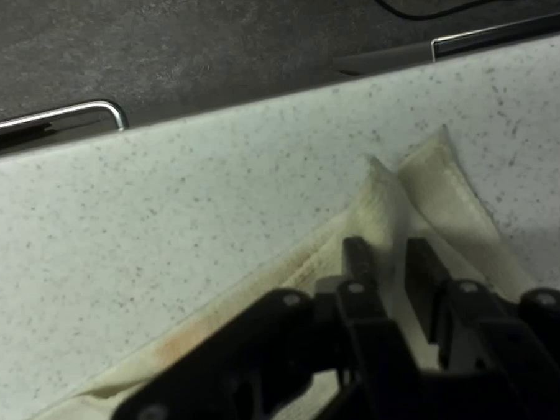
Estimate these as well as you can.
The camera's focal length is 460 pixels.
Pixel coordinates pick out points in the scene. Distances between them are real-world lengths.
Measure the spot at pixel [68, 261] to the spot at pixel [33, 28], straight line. 36.4 in
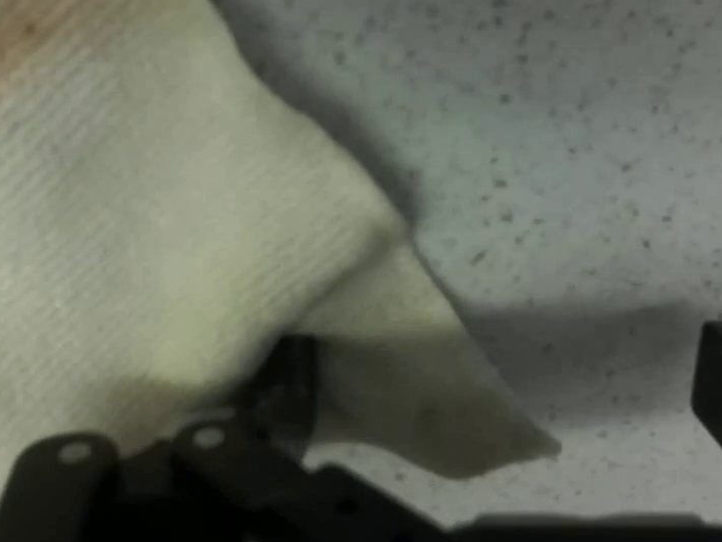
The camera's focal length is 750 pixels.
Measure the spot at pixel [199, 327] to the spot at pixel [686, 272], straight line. 4.2 in
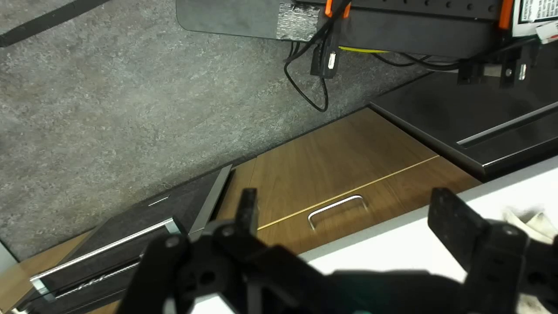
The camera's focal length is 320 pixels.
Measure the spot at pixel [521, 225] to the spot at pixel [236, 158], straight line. 39.1 in
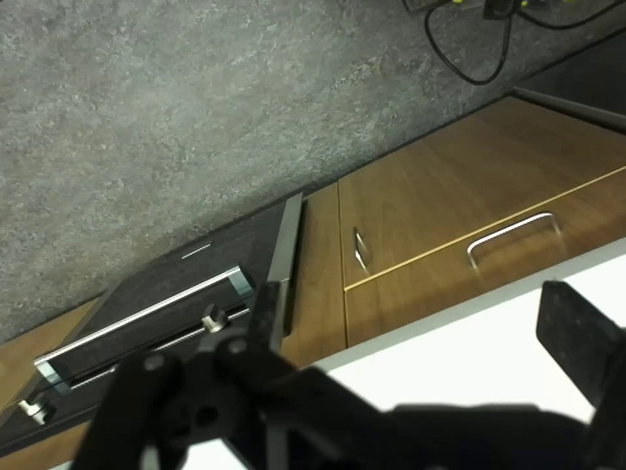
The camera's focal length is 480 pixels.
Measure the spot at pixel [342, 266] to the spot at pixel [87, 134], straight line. 34.2 in
